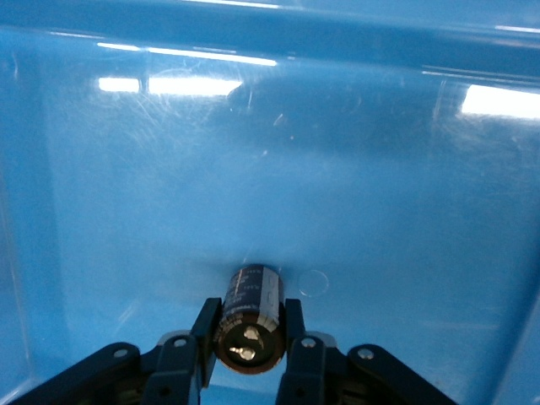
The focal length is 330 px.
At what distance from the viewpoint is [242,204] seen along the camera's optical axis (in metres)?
0.163

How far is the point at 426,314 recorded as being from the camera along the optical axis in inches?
6.83

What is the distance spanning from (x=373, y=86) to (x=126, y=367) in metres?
0.142

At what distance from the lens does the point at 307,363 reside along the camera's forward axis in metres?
0.104

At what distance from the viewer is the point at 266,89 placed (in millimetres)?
145

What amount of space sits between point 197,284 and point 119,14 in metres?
0.133

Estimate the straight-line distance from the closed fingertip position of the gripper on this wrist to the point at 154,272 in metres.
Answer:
0.062

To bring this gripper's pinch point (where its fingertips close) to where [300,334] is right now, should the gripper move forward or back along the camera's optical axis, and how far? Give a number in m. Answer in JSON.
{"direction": "back", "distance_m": 0.038}

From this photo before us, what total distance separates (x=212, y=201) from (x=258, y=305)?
0.058 meters

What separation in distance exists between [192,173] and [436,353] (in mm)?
164

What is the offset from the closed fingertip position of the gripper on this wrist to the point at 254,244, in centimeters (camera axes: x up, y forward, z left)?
(4.3, 0.5, -0.1)

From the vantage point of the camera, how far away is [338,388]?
0.106 m

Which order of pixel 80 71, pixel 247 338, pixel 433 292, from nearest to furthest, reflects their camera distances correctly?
pixel 247 338 < pixel 80 71 < pixel 433 292

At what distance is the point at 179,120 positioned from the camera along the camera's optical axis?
0.500 feet

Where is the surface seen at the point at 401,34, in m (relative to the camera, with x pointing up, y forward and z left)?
(0.070, 0.131, -0.052)

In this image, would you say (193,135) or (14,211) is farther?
(14,211)

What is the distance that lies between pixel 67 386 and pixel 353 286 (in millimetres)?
129

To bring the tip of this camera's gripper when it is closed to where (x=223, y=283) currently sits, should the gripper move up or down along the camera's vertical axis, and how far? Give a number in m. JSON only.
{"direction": "up", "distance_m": 0.020}

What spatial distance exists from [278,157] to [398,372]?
0.324ft

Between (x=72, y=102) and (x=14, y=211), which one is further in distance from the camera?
(x=14, y=211)

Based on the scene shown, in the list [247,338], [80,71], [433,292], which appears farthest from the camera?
[433,292]

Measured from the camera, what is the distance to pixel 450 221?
0.156 m

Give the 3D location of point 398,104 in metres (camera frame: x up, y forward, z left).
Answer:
(0.044, 0.142, -0.055)

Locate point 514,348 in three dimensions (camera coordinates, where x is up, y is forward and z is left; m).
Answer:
(-0.077, 0.175, -0.130)

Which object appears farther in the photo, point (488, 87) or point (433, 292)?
point (433, 292)

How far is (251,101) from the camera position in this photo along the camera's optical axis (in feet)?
0.482

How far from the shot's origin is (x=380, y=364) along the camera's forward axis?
0.103 meters
